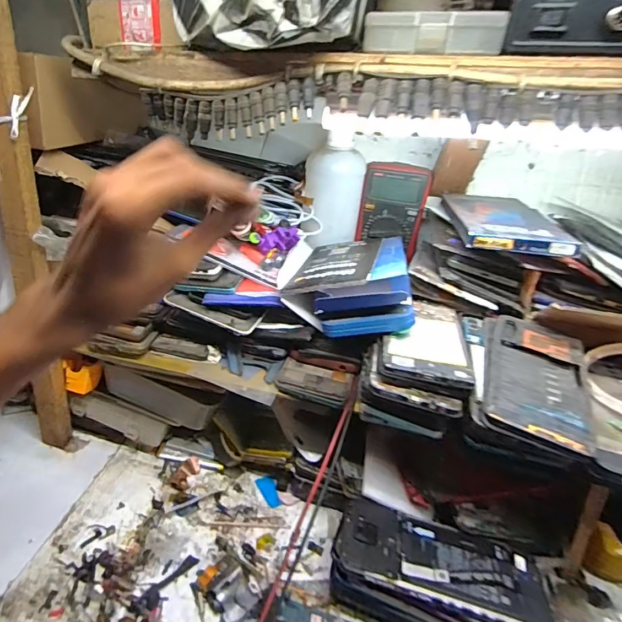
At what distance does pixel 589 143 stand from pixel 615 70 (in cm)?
28.4

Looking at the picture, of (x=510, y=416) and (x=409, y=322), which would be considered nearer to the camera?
(x=510, y=416)

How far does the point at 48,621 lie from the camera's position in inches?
15.35

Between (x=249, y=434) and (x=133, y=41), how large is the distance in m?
0.478

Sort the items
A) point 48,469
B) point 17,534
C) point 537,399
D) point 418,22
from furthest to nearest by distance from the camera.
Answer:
point 48,469 > point 17,534 > point 537,399 > point 418,22

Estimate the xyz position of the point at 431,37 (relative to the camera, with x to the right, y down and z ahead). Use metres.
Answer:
(0.097, -0.226, 0.345)

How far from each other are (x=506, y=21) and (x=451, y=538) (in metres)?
0.436

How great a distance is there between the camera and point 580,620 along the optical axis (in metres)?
0.453

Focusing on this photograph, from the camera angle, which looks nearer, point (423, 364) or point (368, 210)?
point (423, 364)

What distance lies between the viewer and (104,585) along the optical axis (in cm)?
41.8

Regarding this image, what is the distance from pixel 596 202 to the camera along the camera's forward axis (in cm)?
62.1

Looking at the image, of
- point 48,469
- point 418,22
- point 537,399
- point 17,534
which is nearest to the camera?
point 418,22

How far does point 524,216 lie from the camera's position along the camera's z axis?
1.754 ft

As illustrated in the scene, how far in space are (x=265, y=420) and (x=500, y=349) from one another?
281 millimetres

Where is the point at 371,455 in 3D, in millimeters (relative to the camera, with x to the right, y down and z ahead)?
(56, 143, 500)

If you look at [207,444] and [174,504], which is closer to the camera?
[174,504]

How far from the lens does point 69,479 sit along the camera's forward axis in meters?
0.521

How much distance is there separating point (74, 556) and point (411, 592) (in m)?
0.314

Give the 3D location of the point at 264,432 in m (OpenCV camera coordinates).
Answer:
(-0.064, 0.144, 0.568)

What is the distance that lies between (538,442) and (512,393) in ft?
0.152

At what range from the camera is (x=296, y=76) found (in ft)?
1.161

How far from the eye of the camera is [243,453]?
54.8cm

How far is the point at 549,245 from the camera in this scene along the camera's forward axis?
457mm
